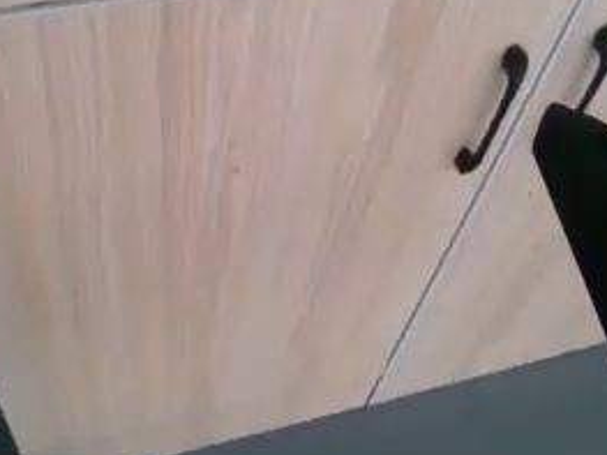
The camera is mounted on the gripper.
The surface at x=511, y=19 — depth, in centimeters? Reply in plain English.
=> The camera sees the surface at x=511, y=19 at a depth of 55.1cm.
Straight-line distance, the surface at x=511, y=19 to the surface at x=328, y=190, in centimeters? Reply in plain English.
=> The distance of the surface at x=511, y=19 from the surface at x=328, y=190 is about 19.8cm.
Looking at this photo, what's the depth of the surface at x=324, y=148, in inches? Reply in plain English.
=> The surface at x=324, y=148 lies at roughly 23.4in from the camera.
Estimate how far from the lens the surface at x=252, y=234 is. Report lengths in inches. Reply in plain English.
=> The surface at x=252, y=234 is at a depth of 26.2in.
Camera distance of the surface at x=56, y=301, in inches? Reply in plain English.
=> The estimated depth of the surface at x=56, y=301 from the camera is 25.3in.
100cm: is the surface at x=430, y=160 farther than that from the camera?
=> No.
